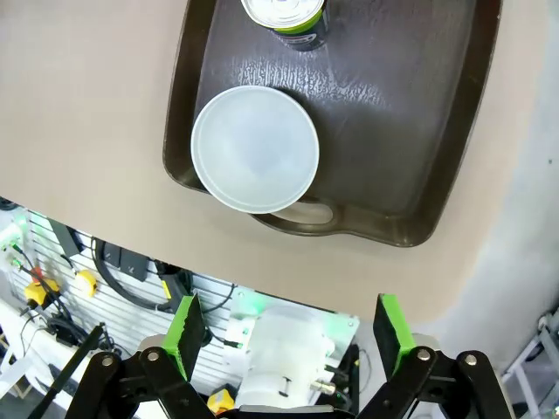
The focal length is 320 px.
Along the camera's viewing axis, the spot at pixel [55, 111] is 342 millimetres out.
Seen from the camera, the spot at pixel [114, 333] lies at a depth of 733 millimetres.
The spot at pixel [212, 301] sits 610 millimetres from the camera.
